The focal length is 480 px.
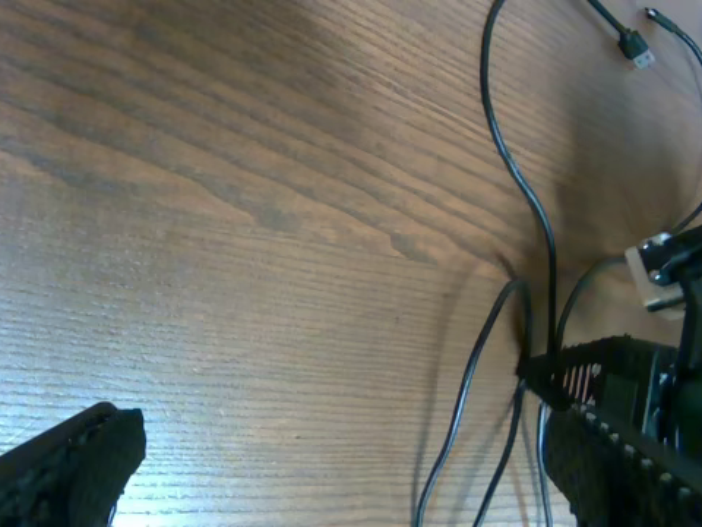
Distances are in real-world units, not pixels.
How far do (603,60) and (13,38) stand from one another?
373mm

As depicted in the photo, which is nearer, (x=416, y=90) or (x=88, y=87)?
(x=88, y=87)

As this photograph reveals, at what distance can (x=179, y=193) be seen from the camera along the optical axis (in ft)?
0.700

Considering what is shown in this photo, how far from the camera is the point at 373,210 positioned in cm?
26.5

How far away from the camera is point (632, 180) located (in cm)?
38.7

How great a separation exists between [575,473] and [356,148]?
20.7 centimetres

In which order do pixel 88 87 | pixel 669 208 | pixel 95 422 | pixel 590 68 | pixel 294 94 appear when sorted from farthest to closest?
pixel 669 208
pixel 590 68
pixel 294 94
pixel 88 87
pixel 95 422

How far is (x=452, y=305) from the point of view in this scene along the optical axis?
0.300 m

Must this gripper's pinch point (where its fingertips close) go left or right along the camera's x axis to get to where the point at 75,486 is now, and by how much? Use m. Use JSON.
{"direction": "left", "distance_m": 0.037}

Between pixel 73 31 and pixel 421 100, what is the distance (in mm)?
176

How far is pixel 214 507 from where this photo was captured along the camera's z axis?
232mm

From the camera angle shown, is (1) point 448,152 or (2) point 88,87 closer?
(2) point 88,87

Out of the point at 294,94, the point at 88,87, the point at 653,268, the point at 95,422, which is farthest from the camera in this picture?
the point at 653,268

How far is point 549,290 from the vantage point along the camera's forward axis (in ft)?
1.130

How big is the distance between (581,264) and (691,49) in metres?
0.234

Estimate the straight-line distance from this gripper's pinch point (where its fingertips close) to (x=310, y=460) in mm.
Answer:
179

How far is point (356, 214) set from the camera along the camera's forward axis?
260 millimetres

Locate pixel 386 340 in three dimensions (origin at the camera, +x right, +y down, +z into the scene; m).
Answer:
(0.021, 0.044, 0.276)

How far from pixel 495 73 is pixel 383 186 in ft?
0.372

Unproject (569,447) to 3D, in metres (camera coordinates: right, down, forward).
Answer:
(0.036, 0.030, 0.078)

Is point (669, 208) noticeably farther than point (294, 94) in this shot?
Yes

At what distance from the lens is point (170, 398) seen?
0.218 m

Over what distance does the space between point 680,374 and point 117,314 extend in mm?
272

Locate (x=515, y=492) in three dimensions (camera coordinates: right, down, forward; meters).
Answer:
(0.119, 0.165, 0.342)

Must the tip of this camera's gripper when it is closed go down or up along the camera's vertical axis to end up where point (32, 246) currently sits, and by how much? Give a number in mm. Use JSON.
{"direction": "up", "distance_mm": 40}

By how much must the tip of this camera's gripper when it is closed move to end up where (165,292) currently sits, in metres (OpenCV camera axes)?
(-0.082, -0.021, 0.118)

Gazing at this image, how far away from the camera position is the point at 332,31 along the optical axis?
0.804ft
